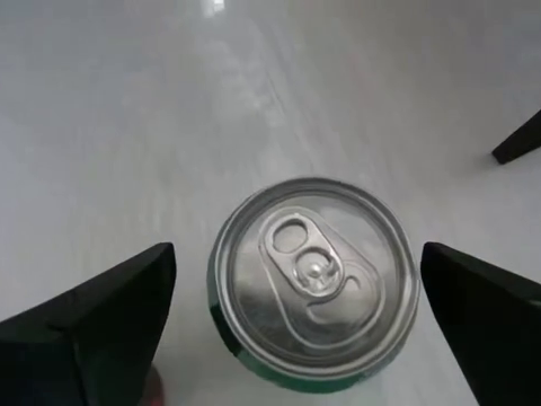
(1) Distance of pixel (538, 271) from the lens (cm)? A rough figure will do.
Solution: 22 centimetres.
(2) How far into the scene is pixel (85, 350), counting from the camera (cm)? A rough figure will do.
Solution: 6 centimetres.
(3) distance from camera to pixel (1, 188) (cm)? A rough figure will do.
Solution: 25 centimetres.
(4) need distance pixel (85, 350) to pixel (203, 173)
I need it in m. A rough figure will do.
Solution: 0.19 metres.
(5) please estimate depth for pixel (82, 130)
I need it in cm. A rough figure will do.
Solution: 26 centimetres.
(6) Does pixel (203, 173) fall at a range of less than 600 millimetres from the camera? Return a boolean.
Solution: True
